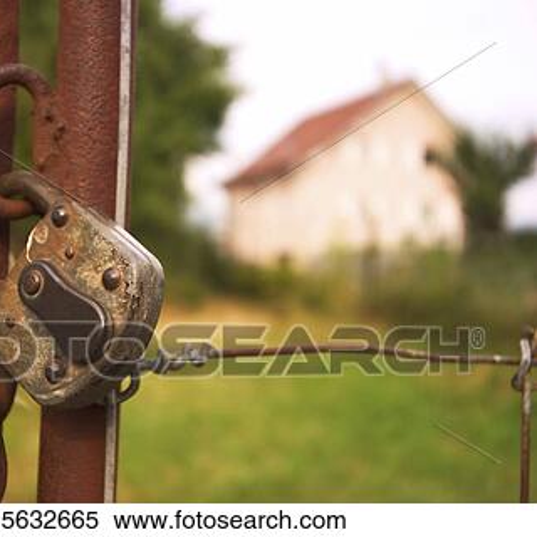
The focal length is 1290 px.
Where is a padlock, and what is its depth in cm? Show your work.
Location: (72, 301)
Opposite edges: (69, 195), (74, 406)
Span in the image = √((74 - 69)² + (406 - 195)²) = 211 px
Actual span ≈ 6.3 cm
Distance = focal length · actual span / span in the image = 1290 · 6.3 / 211 = 38.5 cm
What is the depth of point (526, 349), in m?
0.48
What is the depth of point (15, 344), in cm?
39.3
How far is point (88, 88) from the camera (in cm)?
40.3
